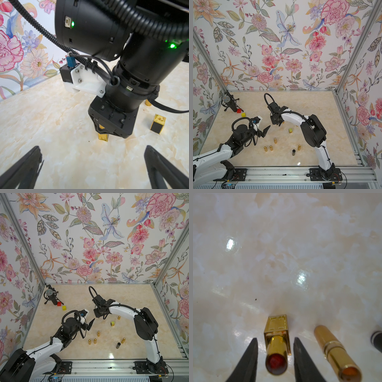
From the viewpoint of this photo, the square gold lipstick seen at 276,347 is 0.085 m away.
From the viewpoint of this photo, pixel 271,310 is 0.138 m away.
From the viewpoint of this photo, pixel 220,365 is 0.141 m away.
